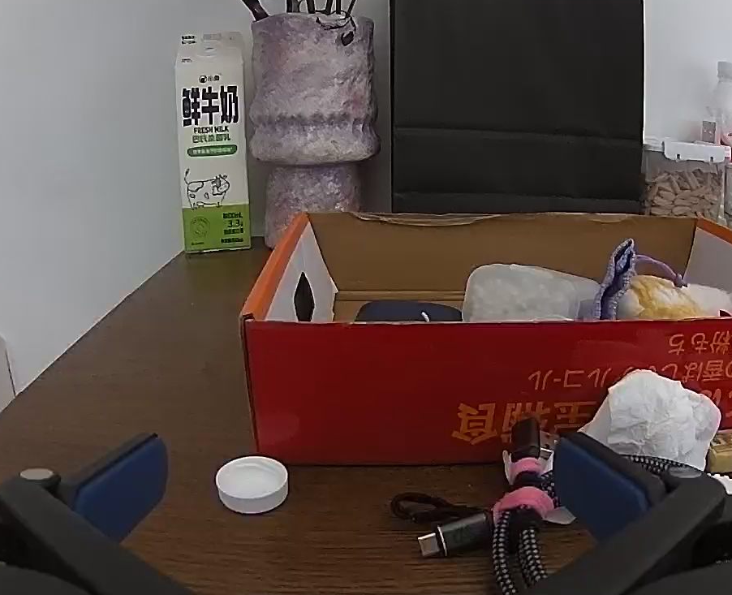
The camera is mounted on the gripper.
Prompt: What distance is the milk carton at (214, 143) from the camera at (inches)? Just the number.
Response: 23.5

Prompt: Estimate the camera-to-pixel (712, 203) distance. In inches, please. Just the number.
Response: 22.6

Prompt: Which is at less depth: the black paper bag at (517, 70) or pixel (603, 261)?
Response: pixel (603, 261)

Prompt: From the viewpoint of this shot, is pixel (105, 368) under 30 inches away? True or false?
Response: True

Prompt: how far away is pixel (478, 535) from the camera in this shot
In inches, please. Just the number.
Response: 8.1

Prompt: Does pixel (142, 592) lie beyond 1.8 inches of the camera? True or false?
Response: True

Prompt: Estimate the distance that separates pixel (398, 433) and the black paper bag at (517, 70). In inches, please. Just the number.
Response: 16.8

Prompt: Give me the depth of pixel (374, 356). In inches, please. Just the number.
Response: 9.5

